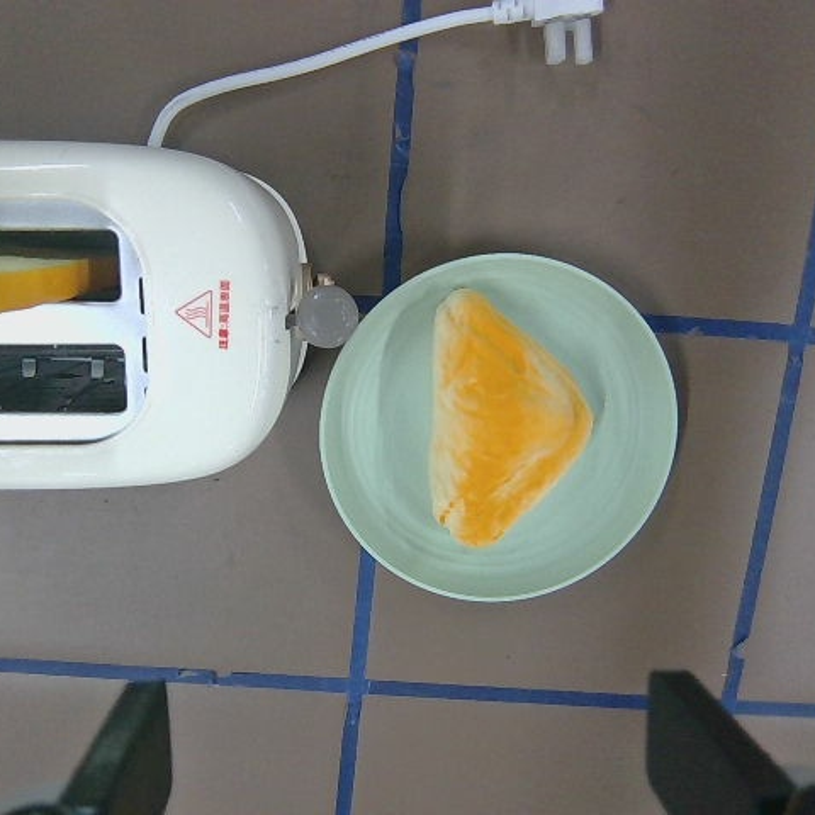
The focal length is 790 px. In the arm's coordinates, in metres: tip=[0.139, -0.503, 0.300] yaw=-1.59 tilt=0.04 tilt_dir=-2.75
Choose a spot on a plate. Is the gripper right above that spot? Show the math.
Plate: pixel (377, 406)
Spot straight below the gripper: (361, 438)
Offset right in the picture ≈ 0.010 m
Offset up in the picture ≈ 0.017 m
Picture right, in the arm's axes = (cos(yaw), sin(yaw)) = (cos(-1.59), sin(-1.59)) = (-0.019, -1.000)
Picture up, in the arm's axes = (-sin(yaw), cos(yaw)) = (1.000, -0.019)
Move = offset right × picture right + offset up × picture up = 0.010 × (-0.019, -1.000) + 0.017 × (1.000, -0.019) = (0.017, -0.010) m
Goal = tip + move = (0.139, -0.503) + (0.017, -0.010) = (0.156, -0.513) m
Length of the move = √(0.017² + (-0.010)²) = 0.01972 m
Lined up (within 0.02 m)? 0.01972 < 0.02, so yes
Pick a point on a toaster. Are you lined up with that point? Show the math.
Toaster: pixel (146, 381)
Spot straight below the gripper: (361, 438)
Offset right in the picture ≈ -0.083 m
Offset up in the picture ≈ 0.050 m
Picture right, in the arm's axes = (cos(yaw), sin(yaw)) = (cos(-1.59), sin(-1.59)) = (-0.019, -1.000)
Picture up, in the arm's axes = (-sin(yaw), cos(yaw)) = (1.000, -0.019)
Move = offset right × picture right + offset up × picture up = -0.083 × (-0.019, -1.000) + 0.050 × (1.000, -0.019) = (0.052, 0.082) m
Goal = tip + move = (0.139, -0.503) + (0.052, 0.082) = (0.191, -0.421) m
Length of the move = √(0.052² + 0.082²) = 0.097 m
Lined up (within 0.02 m)? 0.097 ≥ 0.02, so no
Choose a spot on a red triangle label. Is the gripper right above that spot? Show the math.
Red triangle label: pixel (196, 313)
Spot straight below the gripper: (361, 438)
Offset right in the picture ≈ -0.062 m
Offset up in the picture ≈ 0.075 m
Picture right, in the arm's axes = (cos(yaw), sin(yaw)) = (cos(-1.59), sin(-1.59)) = (-0.019, -1.000)
Picture up, in the arm's axes = (-sin(yaw), cos(yaw)) = (1.000, -0.019)
Move = offset right × picture right + offset up × picture up = -0.062 × (-0.019, -1.000) + 0.075 × (1.000, -0.019) = (0.076, 0.061) m
Goal = tip + move = (0.139, -0.503) + (0.076, 0.061) = (0.215, -0.442) m
Length of the move = √(0.076² + 0.061²) = 0.097 m
Lined up (within 0.02 m)? 0.097 ≥ 0.02, so no
